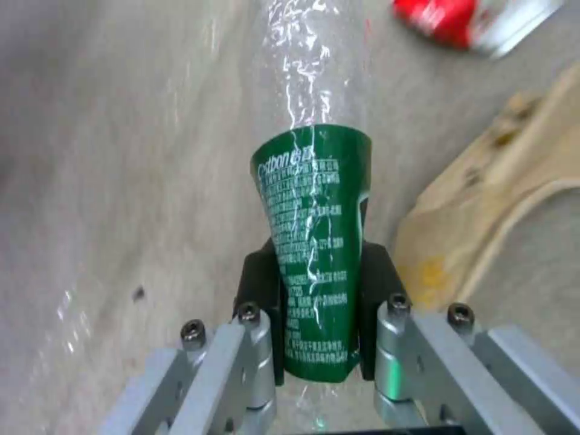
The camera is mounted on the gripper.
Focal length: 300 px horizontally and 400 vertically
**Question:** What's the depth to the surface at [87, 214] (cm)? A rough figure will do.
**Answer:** Approximately 31 centimeters.

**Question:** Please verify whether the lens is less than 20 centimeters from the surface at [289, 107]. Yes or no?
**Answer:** Yes.

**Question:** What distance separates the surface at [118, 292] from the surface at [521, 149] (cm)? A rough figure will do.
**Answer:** Approximately 35 centimeters.

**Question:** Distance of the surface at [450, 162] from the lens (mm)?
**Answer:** Approximately 269 millimeters.

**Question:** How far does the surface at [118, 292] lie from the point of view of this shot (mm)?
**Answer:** Approximately 288 millimeters.

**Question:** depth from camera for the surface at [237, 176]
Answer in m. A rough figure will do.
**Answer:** Approximately 0.30 meters.

